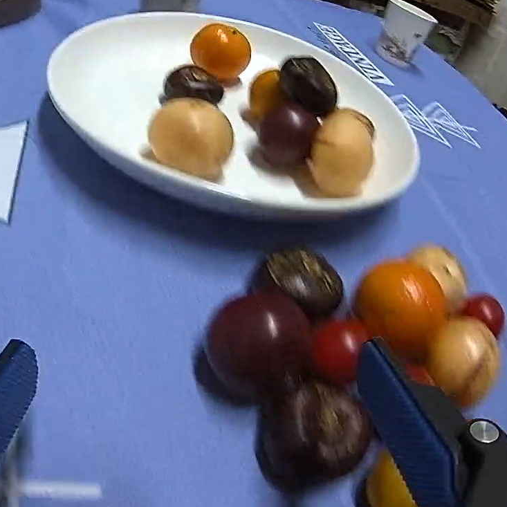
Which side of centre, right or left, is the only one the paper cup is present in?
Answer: right
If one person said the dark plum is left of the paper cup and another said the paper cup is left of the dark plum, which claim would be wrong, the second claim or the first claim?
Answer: the second claim
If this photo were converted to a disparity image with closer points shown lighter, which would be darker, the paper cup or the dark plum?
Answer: the paper cup
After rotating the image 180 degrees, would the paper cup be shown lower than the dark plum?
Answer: yes
